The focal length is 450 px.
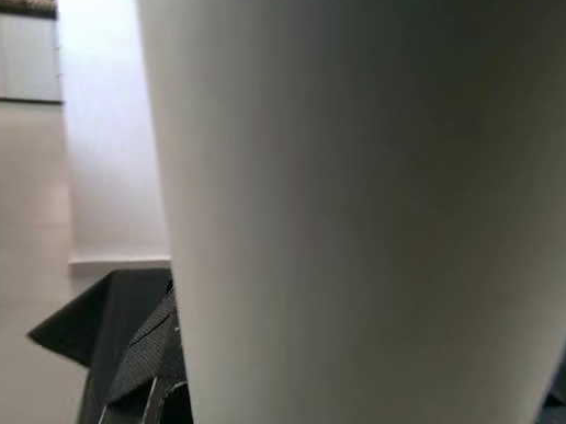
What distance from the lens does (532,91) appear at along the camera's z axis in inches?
1.85

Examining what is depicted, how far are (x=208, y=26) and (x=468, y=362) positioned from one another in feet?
0.17

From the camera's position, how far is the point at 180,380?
0.226 ft

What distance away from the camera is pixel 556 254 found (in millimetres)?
55

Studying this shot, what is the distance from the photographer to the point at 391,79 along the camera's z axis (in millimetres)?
47

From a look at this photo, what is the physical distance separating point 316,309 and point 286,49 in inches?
1.23

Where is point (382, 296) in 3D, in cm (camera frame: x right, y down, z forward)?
(1.2, 1.0, 5.5)

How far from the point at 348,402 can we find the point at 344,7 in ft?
0.16

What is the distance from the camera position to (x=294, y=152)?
51mm

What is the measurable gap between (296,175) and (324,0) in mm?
19

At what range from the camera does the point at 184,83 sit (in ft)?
0.18

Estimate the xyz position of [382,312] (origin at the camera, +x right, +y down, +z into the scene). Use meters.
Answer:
(0.012, 0.012, 0.056)

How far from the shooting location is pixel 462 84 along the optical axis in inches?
1.83

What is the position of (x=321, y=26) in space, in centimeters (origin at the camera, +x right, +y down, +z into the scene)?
(0.4, -2.0, 4.7)

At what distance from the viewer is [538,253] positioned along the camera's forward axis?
5.5 centimetres

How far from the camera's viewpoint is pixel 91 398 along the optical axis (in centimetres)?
35.0
